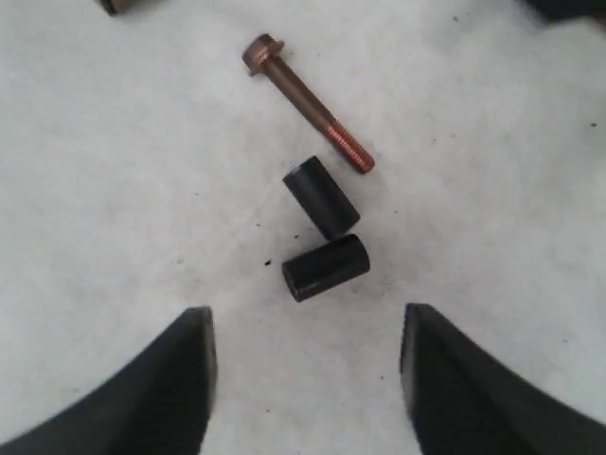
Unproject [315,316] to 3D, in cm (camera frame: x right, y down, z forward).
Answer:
(0.5, 4.7, 20.2)

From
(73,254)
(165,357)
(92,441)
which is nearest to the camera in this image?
(92,441)

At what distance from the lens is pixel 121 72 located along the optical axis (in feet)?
0.64

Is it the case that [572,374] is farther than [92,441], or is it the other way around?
[572,374]

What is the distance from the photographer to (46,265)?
18.3 centimetres

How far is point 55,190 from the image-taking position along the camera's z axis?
0.19 metres

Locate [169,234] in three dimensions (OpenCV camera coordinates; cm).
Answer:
(-5.5, 1.1, 19.2)

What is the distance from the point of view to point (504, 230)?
0.733 feet

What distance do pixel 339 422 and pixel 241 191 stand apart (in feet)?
0.35

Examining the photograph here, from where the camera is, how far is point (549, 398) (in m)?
0.08

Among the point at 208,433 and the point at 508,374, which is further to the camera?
the point at 208,433

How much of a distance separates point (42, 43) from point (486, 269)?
215 millimetres

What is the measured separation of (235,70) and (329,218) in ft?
0.25

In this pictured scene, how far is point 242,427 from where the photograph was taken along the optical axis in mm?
192

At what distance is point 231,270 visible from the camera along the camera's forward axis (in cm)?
19.6

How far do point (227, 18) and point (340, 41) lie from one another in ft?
0.17

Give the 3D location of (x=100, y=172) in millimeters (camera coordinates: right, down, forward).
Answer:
(-82, -14, 190)

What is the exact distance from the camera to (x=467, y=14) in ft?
0.75

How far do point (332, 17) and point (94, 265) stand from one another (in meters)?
0.15

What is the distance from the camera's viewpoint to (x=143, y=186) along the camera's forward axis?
0.19 meters

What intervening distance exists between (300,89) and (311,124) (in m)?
0.02

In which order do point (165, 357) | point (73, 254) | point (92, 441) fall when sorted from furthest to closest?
1. point (73, 254)
2. point (165, 357)
3. point (92, 441)

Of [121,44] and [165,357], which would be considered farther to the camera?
[121,44]
